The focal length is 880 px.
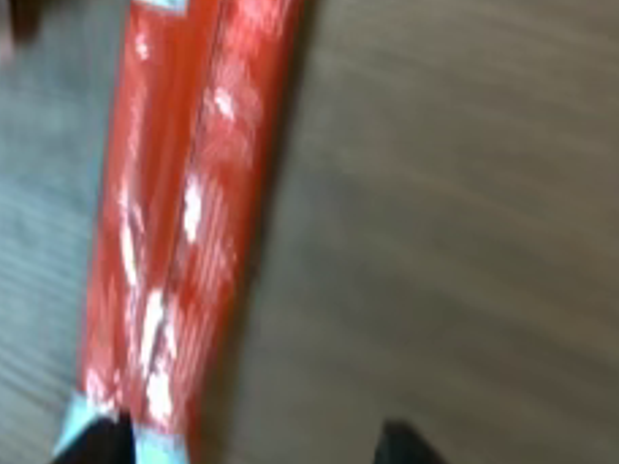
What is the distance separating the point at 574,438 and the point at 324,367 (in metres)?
0.05

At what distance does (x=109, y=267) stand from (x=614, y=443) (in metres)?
0.10

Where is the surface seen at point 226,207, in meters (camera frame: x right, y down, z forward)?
(-0.016, -0.005, 0.170)

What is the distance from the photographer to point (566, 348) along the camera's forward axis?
163 mm

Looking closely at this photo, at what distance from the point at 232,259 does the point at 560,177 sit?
2.51 inches

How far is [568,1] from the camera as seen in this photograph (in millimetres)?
140

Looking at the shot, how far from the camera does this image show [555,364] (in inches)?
6.48

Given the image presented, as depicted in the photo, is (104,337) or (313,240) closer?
(313,240)

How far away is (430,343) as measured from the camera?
17.1cm

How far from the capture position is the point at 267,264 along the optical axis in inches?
6.91

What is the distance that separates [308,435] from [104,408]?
0.05 m

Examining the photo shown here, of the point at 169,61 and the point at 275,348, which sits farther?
the point at 275,348

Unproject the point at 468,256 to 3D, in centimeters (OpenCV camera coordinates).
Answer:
(2.8, 0.4, 16.2)

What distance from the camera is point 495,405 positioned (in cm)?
17.1

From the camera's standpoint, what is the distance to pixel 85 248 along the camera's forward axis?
0.614 ft

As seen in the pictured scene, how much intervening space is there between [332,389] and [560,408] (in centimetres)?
4.3

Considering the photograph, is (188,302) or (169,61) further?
(188,302)

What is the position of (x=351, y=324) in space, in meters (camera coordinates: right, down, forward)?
(0.008, 0.017, 0.174)

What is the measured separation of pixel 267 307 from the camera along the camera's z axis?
0.18m

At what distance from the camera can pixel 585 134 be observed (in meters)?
0.15

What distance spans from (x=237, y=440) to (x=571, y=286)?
0.259 feet
